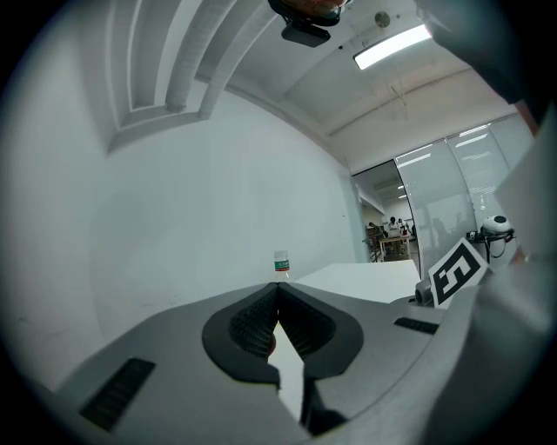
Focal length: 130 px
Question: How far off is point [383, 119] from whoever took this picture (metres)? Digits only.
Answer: 2.024

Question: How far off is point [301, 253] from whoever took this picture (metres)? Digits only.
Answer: 1.051

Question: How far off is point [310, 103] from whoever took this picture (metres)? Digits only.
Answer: 2.006

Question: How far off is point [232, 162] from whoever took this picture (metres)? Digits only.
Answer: 0.819

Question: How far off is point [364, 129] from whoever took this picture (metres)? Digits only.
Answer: 2.331

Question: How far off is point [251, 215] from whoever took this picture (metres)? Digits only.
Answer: 0.827

